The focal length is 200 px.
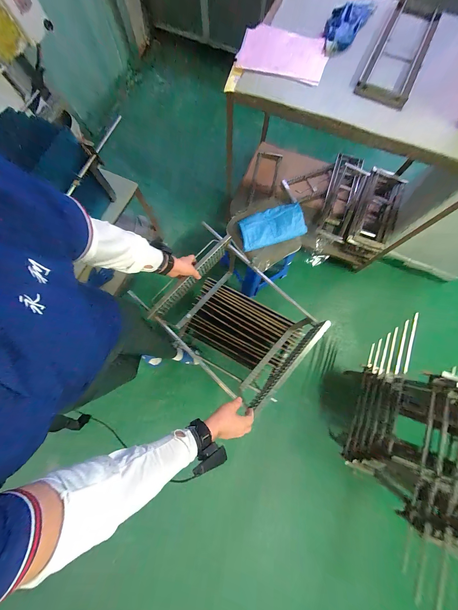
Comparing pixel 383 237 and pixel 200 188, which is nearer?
pixel 383 237

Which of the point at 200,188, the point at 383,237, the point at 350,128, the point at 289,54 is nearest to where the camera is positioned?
the point at 350,128

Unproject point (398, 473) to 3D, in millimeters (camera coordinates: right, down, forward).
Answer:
(652, 646, 785)

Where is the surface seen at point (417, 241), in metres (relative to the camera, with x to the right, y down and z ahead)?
(1.153, -0.388, 1.250)

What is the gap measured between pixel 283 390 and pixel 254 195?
1396 mm

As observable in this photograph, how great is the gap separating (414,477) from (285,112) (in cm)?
141.3

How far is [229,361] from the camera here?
1.143 metres

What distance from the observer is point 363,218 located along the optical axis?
1365 millimetres

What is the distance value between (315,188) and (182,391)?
1.690 meters

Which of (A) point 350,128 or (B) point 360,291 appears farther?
(B) point 360,291

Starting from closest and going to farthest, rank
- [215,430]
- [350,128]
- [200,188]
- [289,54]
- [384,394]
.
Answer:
[215,430]
[350,128]
[289,54]
[384,394]
[200,188]

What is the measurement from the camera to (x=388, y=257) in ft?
4.701

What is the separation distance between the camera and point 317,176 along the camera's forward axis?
5.007ft

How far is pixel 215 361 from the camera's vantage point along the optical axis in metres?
1.146

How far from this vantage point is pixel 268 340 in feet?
3.119

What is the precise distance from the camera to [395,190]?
1.374m

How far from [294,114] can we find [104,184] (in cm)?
82.2

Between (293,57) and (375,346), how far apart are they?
143.1cm

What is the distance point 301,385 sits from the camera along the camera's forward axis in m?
1.417

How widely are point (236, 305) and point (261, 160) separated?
1268mm

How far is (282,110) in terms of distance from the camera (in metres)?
0.753

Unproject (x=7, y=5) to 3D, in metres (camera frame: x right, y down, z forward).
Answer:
(-0.774, -1.048, 0.715)

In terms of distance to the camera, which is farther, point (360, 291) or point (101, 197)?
point (360, 291)
